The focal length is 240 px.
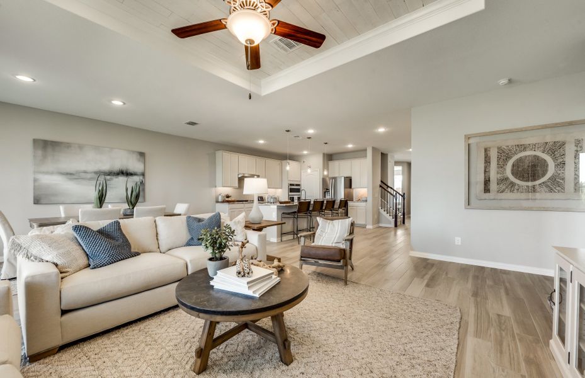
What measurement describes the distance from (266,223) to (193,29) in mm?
3123

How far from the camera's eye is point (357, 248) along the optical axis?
4945mm

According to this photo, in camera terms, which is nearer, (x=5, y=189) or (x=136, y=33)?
(x=136, y=33)

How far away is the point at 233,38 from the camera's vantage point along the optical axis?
265 centimetres

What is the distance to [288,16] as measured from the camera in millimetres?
2301

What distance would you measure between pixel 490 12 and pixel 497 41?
525 mm

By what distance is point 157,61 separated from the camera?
9.05ft

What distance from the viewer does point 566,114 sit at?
3.14 metres

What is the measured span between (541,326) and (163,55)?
4.44 metres

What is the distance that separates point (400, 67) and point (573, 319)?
8.72 ft

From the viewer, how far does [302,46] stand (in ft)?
9.08

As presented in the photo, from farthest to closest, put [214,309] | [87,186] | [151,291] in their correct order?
[87,186], [151,291], [214,309]

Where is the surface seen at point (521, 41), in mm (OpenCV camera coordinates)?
(2298, -1480, 2420)

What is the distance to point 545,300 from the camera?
252cm

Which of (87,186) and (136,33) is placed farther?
(87,186)

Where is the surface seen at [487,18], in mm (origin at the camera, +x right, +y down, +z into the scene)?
(1696, -1480, 2098)

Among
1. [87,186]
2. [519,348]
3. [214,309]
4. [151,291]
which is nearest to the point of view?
[214,309]

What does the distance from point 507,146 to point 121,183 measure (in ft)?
23.1

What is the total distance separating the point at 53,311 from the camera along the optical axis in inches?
66.6

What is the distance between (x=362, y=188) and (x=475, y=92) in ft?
16.0

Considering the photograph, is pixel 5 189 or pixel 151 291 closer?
pixel 151 291

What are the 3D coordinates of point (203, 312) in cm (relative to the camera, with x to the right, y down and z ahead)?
(-51, 71, 138)

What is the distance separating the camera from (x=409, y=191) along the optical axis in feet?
39.2
